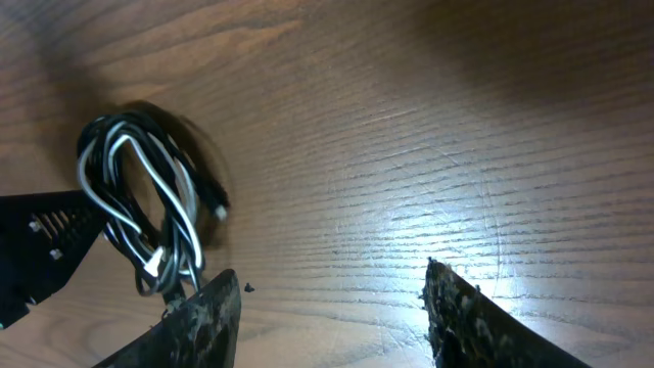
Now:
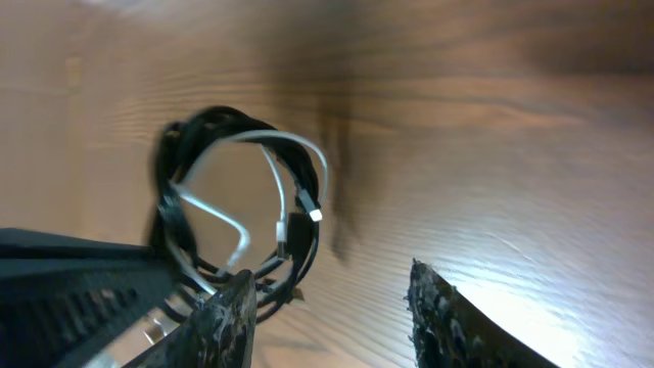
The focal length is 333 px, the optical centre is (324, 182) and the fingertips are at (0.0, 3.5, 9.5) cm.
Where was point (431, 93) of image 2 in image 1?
[181, 35]
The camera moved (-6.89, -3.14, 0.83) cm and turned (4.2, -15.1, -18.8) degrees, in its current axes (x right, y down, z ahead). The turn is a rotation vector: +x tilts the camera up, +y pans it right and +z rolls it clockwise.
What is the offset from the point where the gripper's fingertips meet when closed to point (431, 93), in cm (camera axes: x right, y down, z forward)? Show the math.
In image 1: (181, 35)
Lens distortion: small
Corrected for the turn = (181, 35) rotated by (-4.2, 15.1, 18.8) degrees = (323, 49)
Parallax in x = 323 − 431 = -108 px
Pixels from centre = 323 − 324 = -1 px
Depth = (focal length × move right − pixels from centre × move ahead) / parallax = (333 × (-6.89) − (-1) × 0.83) / (-108) = (-2294.37 − (-0.83)) / (-108) = -2293.54 / (-108) = 21.2 cm
Right of the camera = (x − centre x) × depth / focal length = (431 − 324) × 21.2 / 333 = 6.8 cm
Down from the camera = (y − centre y) × depth / focal length = (93 − 182) × 21.2 / 333 = -5.7 cm
From the fingertips = (right, down, depth) − fingertips = (6.8, -5.7, 21.2) − (0.0, 3.5, 9.5) = (6.8, -9.2, 11.7) cm
Would the fingertips close on that exact spot? no
